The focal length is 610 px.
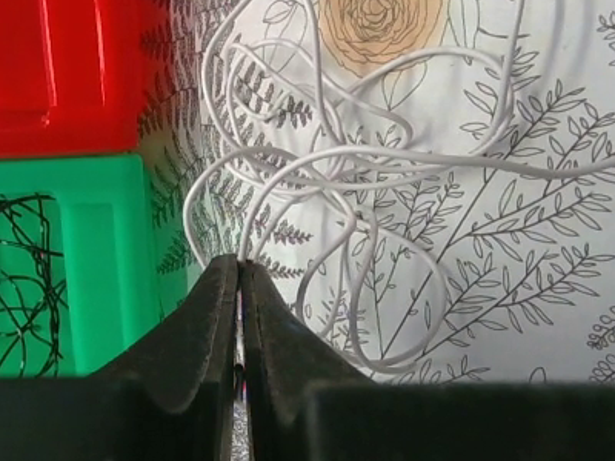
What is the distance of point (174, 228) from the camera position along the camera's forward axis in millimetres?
233

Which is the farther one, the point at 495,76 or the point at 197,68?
the point at 197,68

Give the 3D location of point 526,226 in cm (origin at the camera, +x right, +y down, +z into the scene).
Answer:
(5.3, -0.1, 15.3)

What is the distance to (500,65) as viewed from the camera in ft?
0.487

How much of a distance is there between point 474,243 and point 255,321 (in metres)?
0.082

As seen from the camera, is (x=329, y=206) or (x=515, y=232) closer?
(x=515, y=232)

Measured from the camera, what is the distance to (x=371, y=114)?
17.2 cm

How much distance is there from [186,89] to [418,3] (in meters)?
0.092

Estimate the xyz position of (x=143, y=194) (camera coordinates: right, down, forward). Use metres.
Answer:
(-0.056, -0.012, 0.202)

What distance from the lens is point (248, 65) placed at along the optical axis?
7.64 inches

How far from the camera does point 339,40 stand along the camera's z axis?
173 millimetres

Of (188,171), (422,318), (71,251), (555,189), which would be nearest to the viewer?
(555,189)

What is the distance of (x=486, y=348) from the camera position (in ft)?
0.547

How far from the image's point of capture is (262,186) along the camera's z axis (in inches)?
7.83

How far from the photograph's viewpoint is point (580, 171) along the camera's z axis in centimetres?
14.1

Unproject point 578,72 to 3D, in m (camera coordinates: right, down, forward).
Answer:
(0.060, -0.035, 0.139)

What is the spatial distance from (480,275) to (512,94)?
0.047m

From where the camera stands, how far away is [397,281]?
0.178 metres

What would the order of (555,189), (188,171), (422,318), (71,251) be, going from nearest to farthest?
(555,189)
(422,318)
(71,251)
(188,171)

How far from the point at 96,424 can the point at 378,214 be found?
150 mm

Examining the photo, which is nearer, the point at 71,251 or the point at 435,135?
the point at 435,135

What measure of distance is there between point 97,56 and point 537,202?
136 millimetres

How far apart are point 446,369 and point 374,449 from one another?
0.149m
